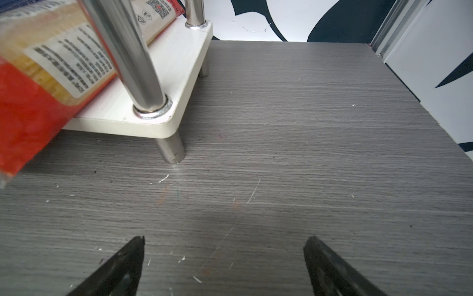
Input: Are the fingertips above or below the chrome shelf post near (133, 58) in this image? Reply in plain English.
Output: The fingertips appear below the chrome shelf post near (133, 58) in the image.
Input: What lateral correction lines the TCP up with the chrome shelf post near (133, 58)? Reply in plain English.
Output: About 5 centimeters left.
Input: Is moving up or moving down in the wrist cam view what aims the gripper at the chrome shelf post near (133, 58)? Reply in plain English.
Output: That's a move up.
